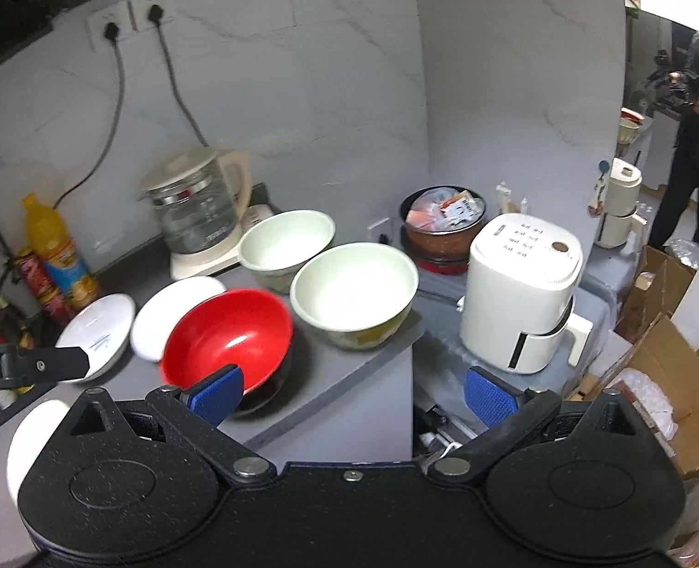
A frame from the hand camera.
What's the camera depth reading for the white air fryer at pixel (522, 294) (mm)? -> around 500 mm
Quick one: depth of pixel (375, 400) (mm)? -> around 497 mm
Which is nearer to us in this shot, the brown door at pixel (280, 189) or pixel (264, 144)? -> I don't see any brown door in this image.
